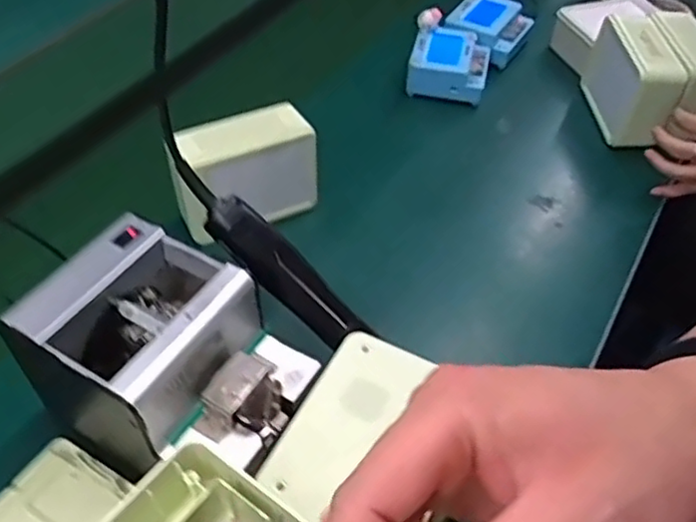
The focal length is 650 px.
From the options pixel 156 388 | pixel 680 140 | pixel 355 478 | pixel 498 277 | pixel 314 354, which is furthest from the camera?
pixel 498 277

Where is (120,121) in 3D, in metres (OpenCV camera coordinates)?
(-0.242, -0.148, 0.694)

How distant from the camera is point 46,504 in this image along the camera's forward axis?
1.543ft

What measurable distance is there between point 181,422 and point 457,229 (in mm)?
539

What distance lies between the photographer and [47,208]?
69.4 cm

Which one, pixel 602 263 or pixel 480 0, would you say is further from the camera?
pixel 480 0

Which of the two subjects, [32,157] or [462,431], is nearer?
[462,431]

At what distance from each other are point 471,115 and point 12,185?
550 millimetres

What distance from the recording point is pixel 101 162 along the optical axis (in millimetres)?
697

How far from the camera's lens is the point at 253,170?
648 mm

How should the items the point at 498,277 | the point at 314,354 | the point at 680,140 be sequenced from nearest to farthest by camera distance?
the point at 314,354 → the point at 680,140 → the point at 498,277

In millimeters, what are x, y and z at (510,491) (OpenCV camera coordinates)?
(46, 65, 183)

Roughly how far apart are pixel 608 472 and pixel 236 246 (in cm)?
36.4

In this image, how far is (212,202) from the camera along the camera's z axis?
1.617ft

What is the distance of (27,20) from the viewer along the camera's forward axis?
0.97 meters

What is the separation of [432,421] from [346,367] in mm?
262

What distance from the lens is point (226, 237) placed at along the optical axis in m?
0.50

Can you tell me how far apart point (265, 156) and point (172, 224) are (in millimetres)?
135

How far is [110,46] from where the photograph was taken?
677 millimetres

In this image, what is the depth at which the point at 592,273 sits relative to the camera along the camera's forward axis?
801mm

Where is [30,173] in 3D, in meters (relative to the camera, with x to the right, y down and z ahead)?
(-0.338, -0.093, 0.692)

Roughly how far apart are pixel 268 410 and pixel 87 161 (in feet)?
1.28

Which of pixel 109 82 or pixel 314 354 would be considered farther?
pixel 109 82
